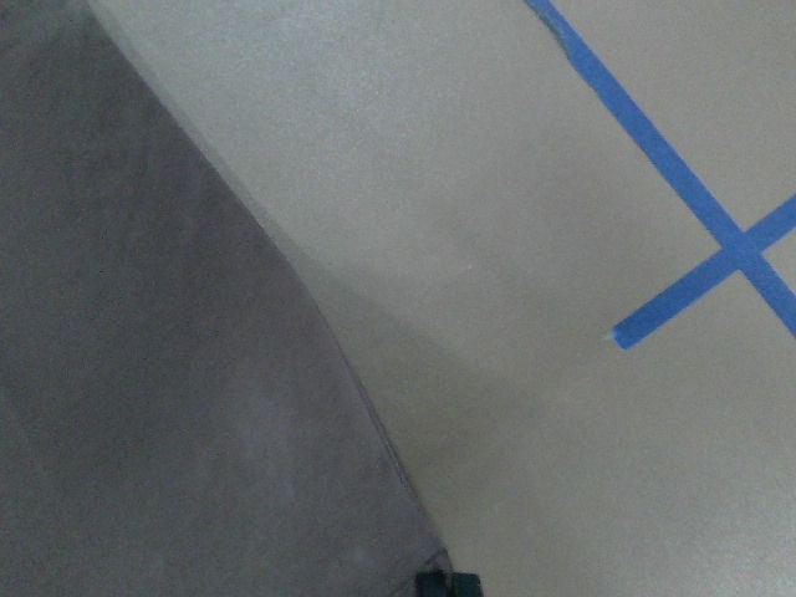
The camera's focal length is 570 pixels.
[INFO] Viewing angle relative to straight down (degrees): 8
